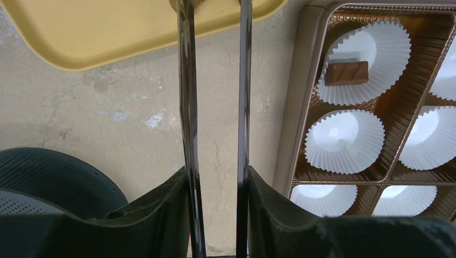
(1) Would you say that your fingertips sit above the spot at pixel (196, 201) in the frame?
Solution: yes
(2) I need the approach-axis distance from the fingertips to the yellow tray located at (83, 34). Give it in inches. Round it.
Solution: about 4 in
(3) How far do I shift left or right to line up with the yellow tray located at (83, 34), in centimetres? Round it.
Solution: 12 cm to the left
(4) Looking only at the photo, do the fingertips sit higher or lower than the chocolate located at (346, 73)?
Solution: lower
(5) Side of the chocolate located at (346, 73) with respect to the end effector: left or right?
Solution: right
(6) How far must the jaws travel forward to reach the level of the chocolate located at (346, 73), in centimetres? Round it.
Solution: about 9 cm
